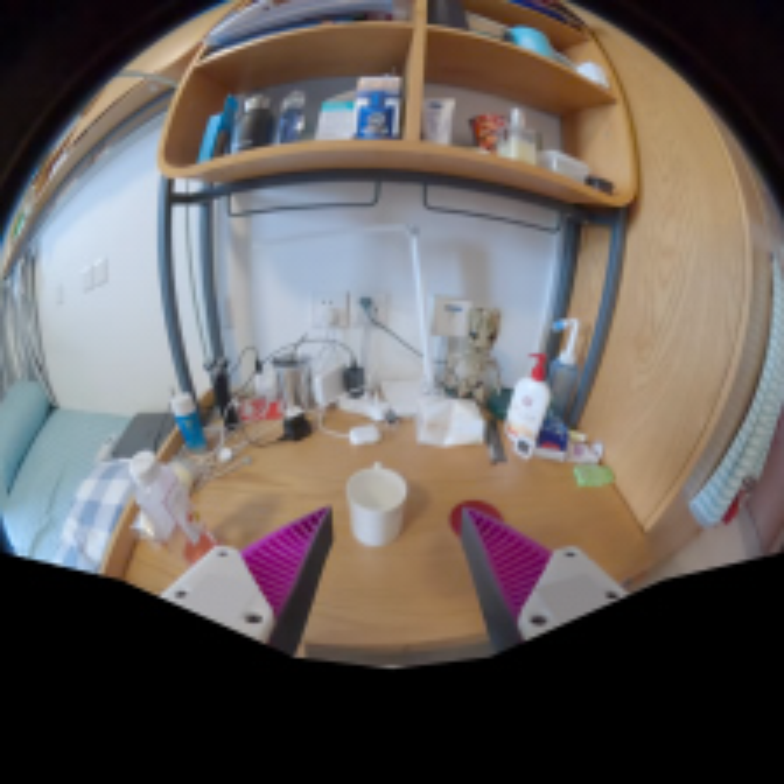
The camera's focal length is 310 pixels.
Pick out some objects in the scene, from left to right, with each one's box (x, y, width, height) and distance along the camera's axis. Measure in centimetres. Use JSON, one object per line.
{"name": "blue bottle", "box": [172, 392, 34, 60], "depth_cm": 46.1}
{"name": "metal cup", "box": [273, 357, 42, 53], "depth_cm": 58.3}
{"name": "white charger", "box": [312, 364, 34, 42], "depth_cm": 62.1}
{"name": "white mug", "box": [346, 462, 60, 84], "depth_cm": 41.5}
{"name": "white charger", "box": [350, 424, 32, 20], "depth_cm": 57.4}
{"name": "white tissue pack", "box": [416, 396, 70, 52], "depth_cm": 57.1}
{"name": "green object", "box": [486, 388, 25, 32], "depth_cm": 66.9}
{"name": "white plastic bottle", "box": [504, 354, 46, 104], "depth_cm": 54.4}
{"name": "white plastic bottle", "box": [546, 318, 32, 102], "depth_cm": 59.0}
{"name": "green object", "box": [574, 466, 42, 20], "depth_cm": 48.9}

